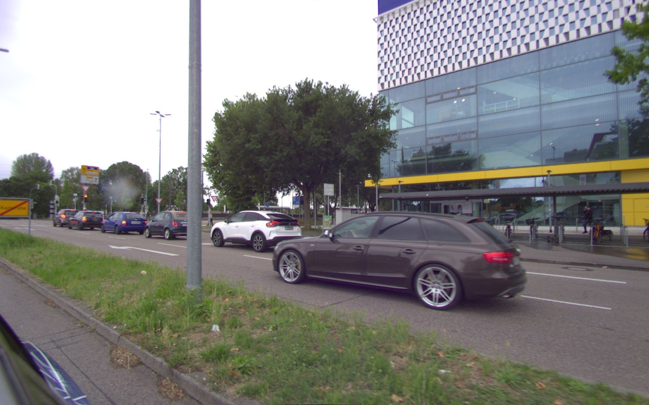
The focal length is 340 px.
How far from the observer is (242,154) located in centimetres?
2311

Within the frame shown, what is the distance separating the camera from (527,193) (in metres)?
18.1

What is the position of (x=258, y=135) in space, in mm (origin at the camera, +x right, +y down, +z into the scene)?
(-4024, -4207, 22249)

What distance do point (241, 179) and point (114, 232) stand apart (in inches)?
391

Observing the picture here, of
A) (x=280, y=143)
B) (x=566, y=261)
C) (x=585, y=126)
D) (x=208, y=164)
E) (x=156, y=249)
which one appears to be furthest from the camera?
(x=208, y=164)

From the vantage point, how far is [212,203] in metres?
40.4

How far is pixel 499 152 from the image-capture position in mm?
31384

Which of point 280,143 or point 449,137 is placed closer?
point 280,143

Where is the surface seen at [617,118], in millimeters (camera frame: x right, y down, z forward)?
(23181, -6282, 26202)

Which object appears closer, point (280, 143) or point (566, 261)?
point (566, 261)

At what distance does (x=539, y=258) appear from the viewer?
164 inches

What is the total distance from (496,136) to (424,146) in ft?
22.6

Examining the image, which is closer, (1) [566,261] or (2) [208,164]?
(1) [566,261]

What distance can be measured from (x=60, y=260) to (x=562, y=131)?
3410 cm

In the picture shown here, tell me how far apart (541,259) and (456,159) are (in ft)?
147

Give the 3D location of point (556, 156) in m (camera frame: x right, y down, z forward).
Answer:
(20.08, -3.69, 28.54)

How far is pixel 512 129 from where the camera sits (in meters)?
30.7

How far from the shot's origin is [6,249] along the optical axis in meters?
10.1

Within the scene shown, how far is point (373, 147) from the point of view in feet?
70.1

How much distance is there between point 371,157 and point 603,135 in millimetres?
19795

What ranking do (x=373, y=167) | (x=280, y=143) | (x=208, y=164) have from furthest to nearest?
(x=208, y=164)
(x=373, y=167)
(x=280, y=143)

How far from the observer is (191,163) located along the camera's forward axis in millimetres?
4403

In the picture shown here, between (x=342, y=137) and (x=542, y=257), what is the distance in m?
21.4
